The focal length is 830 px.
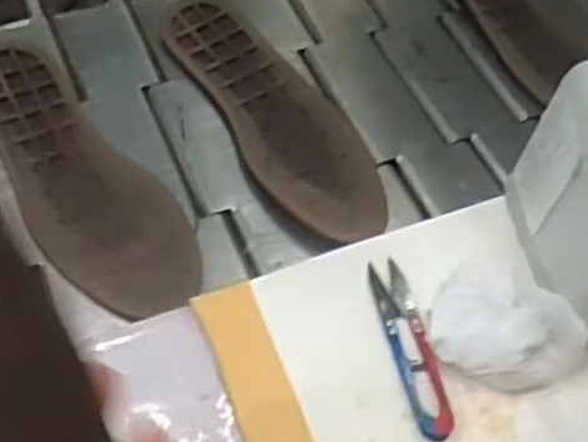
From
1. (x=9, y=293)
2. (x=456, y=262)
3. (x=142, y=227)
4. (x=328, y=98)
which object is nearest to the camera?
(x=9, y=293)

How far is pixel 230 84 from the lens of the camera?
1.997ft

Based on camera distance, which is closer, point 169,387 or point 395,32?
point 169,387

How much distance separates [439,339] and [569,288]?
7.5cm

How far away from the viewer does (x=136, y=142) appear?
574mm

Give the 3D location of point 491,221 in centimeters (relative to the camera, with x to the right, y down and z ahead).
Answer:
(12.0, 0.0, 50.5)

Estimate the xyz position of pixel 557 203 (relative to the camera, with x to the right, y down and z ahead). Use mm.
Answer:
(141, -9, 448)

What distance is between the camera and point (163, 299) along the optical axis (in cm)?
50.7

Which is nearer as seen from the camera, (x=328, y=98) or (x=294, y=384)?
(x=294, y=384)

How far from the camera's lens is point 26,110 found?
0.574 meters

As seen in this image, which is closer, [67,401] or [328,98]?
[67,401]

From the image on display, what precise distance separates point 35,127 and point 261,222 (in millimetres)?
171

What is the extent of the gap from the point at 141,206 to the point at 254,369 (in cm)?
16.1

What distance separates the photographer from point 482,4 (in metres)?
0.682

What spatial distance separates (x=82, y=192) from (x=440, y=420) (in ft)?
0.894

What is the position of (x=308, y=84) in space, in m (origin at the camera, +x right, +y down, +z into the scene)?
(0.011, -0.102, 0.616)

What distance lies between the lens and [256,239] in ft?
1.785

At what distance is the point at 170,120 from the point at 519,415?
31.3 centimetres

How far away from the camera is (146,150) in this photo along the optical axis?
22.52 inches

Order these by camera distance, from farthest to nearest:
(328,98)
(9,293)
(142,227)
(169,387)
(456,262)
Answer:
1. (328,98)
2. (142,227)
3. (456,262)
4. (169,387)
5. (9,293)

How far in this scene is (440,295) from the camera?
45.7 cm

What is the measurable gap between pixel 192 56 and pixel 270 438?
32.1 centimetres

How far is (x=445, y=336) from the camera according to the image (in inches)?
17.11
